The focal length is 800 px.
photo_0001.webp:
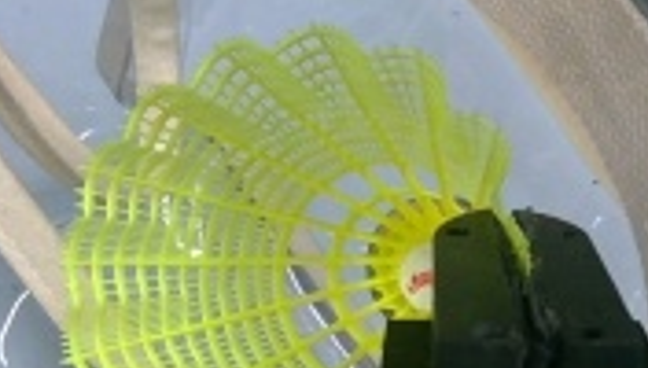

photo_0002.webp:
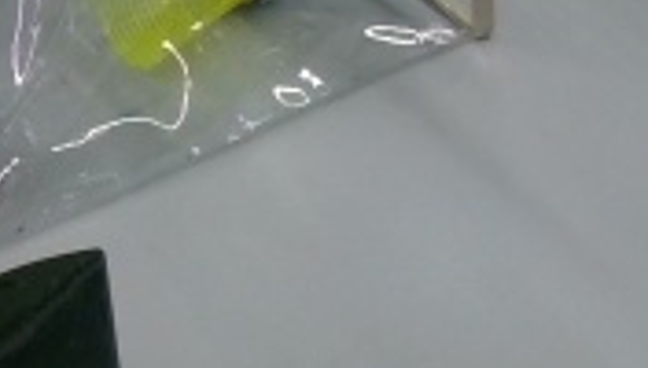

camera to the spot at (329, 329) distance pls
26.4 cm

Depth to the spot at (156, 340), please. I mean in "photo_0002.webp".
26.3 cm

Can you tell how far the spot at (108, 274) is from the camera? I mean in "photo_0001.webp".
15.0 cm

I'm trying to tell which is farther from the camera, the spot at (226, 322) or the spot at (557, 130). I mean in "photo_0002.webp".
the spot at (557, 130)

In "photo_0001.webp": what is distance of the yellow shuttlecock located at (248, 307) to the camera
15.9 cm

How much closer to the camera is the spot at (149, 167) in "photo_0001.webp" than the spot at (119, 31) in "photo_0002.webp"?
19.7 cm

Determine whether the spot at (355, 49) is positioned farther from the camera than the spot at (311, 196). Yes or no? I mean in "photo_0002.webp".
yes

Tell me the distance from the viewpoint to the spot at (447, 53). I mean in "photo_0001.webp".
33.2 cm

